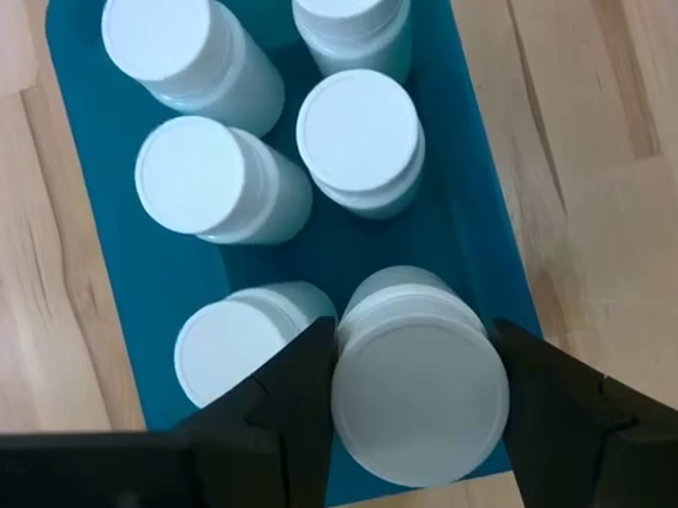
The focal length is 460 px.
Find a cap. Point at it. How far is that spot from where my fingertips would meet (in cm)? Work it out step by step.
Where the fingertips would meet: pixel (413, 338), depth ≈ 11.0 cm
Cap: pixel (359, 126), depth ≈ 13.0 cm
Forward = object depth - fingertip depth = 13.0 - 11.0 = 2.0 cm
Right of the fingertips ≈ -1.3 cm
Down from the fingertips ≈ -5.7 cm
Total distance = sqrt(forward^2 + right^2 + down^2) = sqrt(2.0^2 + (-1.3)^2 + (-5.7)^2) = 6.2 cm
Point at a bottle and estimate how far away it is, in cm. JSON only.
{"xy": [180, 44], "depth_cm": 13.6}
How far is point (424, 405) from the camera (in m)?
0.09
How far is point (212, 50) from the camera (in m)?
0.14
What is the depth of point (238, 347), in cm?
13.5
